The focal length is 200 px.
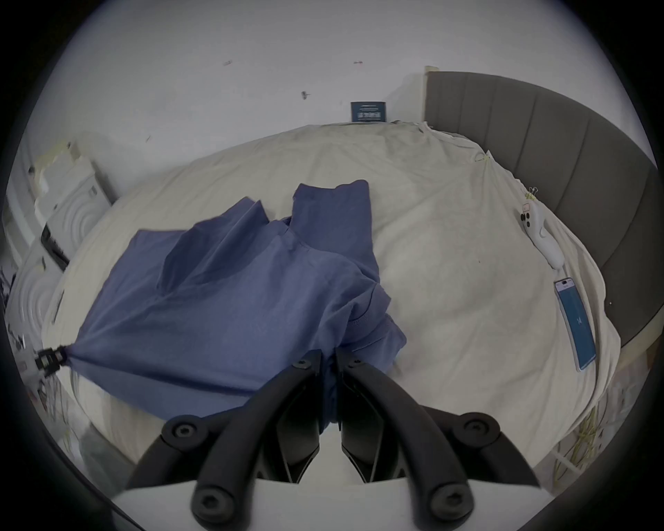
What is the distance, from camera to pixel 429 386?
0.145m

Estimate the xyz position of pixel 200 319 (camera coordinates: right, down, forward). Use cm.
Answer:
(-16.4, 6.7, 20.4)

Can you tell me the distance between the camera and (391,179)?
343 mm

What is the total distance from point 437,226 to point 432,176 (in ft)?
0.516

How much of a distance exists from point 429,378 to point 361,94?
1.088m

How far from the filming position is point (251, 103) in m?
0.687

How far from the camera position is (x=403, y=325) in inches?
7.30

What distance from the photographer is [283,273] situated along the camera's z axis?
22.0 cm

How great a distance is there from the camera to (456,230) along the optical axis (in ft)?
0.826

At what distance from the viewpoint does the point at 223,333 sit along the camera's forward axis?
19.1cm

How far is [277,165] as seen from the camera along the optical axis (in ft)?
1.501

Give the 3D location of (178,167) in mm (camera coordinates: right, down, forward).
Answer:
(-858, -552, 783)

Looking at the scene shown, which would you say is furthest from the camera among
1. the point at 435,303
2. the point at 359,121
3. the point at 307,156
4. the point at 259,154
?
the point at 359,121

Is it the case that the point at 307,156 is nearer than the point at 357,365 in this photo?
No

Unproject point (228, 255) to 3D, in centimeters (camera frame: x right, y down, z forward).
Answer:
(-14.3, -1.5, 24.7)

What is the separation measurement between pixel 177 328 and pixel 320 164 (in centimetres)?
42.6

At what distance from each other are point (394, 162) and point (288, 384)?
453 millimetres

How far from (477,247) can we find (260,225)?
320 mm

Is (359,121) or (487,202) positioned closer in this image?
(487,202)

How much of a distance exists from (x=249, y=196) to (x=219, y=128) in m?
0.811

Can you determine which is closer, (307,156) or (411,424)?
(411,424)

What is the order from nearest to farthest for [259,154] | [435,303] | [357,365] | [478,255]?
[357,365] → [435,303] → [478,255] → [259,154]

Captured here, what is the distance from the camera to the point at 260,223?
0.281 meters
